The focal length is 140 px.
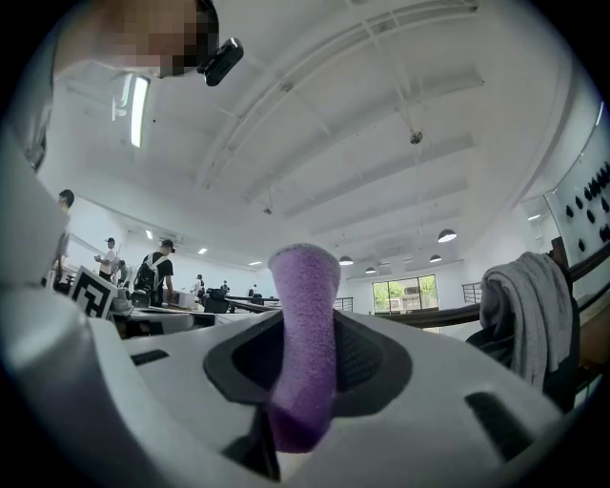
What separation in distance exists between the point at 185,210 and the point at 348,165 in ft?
12.73

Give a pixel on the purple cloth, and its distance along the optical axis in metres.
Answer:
(306,285), 0.090 metres

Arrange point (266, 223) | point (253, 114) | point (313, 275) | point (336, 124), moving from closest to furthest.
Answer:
point (313, 275)
point (253, 114)
point (336, 124)
point (266, 223)

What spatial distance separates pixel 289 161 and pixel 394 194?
2660 millimetres

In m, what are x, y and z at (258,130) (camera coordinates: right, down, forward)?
(-0.816, -1.807, 1.966)

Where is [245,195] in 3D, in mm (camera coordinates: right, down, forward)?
(-1721, -1184, 3661)

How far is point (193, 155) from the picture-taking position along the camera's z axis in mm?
2139

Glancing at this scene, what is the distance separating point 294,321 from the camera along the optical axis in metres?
0.08

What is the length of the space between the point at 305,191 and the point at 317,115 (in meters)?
1.84

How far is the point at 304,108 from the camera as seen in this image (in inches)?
66.22

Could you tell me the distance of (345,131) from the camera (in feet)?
6.56

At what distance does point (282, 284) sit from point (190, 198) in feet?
13.39

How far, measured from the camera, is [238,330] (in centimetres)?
6.5

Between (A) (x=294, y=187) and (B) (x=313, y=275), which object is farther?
(A) (x=294, y=187)

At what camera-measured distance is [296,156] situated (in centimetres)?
257.0

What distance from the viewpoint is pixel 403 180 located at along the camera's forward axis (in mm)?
2789

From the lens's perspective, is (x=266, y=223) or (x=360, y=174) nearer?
(x=360, y=174)

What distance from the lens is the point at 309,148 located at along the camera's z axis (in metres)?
2.39
